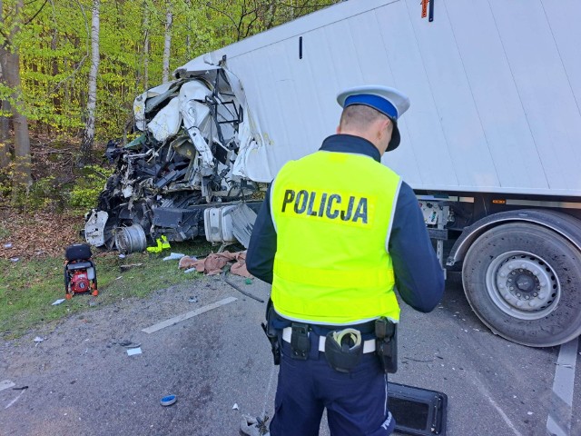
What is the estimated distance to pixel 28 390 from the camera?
2820mm

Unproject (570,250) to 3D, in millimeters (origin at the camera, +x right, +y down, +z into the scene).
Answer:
(2147, 247, 2975)

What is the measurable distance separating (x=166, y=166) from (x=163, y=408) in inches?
192

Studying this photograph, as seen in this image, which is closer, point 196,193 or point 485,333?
point 485,333

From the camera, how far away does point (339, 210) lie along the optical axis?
1.26 meters

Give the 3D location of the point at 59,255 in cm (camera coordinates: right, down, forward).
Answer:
(-404, 66, 679)

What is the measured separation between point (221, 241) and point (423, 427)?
411cm

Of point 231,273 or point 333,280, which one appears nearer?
point 333,280

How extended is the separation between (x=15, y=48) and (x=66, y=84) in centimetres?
546

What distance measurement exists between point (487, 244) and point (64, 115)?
10222 mm

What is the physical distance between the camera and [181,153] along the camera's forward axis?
21.3 ft

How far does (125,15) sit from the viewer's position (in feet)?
38.9

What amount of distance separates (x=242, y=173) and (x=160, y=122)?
1839 millimetres

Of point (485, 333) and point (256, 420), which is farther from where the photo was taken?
point (485, 333)

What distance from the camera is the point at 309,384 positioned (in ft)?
4.49

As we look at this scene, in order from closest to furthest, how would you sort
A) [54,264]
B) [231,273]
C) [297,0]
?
[231,273]
[54,264]
[297,0]

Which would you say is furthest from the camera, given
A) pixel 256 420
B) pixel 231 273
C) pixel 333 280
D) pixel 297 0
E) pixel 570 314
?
pixel 297 0

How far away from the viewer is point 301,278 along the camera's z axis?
1329 millimetres

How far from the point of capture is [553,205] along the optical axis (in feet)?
10.6

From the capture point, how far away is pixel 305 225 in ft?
4.32

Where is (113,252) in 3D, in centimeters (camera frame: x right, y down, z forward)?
(-316, 61, 690)

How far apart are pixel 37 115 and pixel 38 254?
11.4 ft

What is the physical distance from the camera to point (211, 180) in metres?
6.23
